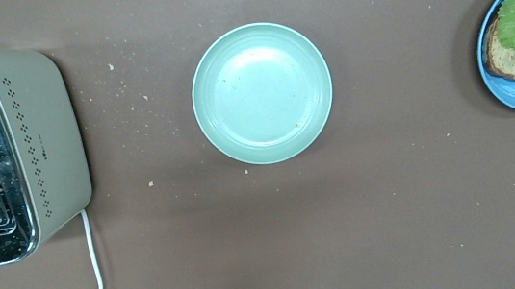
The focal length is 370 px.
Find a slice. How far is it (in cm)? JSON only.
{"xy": [504, 63], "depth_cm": 51.8}
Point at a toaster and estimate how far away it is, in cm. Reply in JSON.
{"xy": [6, 135], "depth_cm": 39.1}
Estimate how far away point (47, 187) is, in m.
0.45
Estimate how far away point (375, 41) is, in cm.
53.1
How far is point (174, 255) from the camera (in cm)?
62.1
